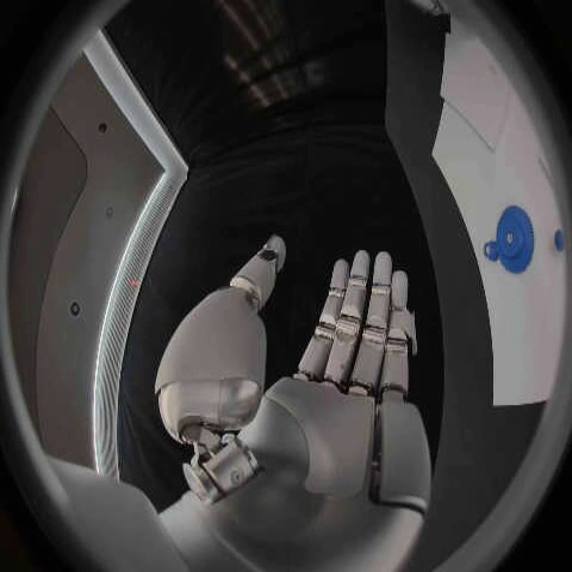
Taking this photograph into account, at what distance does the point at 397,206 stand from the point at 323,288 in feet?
1.552

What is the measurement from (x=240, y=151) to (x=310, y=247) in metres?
0.977

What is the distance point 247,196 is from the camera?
0.887m

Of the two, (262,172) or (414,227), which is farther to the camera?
(262,172)

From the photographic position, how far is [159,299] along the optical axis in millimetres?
863

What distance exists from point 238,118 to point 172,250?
1.047 meters

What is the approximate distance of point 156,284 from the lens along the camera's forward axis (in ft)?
3.019

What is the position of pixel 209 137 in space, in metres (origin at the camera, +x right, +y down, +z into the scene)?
(-0.765, -1.151, 1.209)

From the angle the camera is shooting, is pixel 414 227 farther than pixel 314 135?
No

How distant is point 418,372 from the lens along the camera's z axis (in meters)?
0.385

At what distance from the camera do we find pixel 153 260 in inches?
40.61

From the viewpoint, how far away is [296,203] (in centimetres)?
76.3

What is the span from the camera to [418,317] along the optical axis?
0.459 m

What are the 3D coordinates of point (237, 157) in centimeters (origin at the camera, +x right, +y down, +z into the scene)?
(-39.4, -80.1, 108.0)

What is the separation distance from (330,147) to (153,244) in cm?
148.4

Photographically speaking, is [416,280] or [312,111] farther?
[312,111]

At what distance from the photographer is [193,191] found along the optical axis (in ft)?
3.728

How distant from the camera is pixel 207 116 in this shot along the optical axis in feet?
3.394

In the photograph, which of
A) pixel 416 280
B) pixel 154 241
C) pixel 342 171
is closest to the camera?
pixel 416 280

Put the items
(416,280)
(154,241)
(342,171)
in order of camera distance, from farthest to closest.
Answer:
(154,241) > (342,171) > (416,280)

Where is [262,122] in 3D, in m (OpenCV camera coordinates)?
(-0.221, -1.128, 1.115)

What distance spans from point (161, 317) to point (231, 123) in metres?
1.375

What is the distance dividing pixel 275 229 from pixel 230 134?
3.698ft
